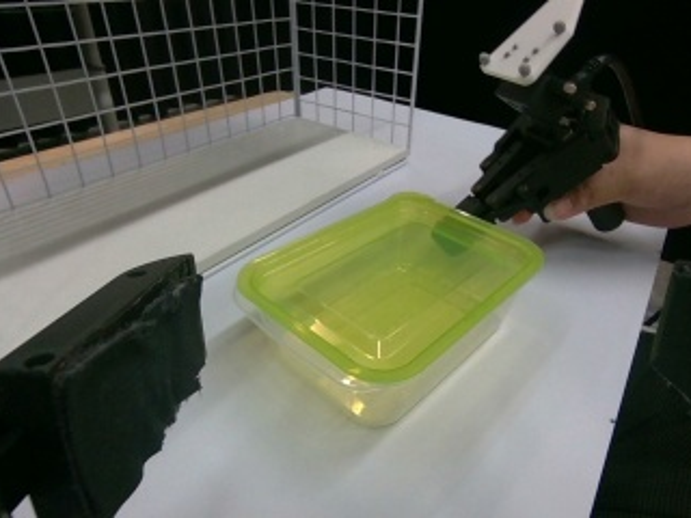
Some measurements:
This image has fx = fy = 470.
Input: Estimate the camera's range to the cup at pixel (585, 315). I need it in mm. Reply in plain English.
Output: No cup in view, so I can't say.
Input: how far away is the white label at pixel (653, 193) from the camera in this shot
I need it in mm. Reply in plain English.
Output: I don't see a white label.
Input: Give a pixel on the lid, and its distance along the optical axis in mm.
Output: (391, 277), 308 millimetres
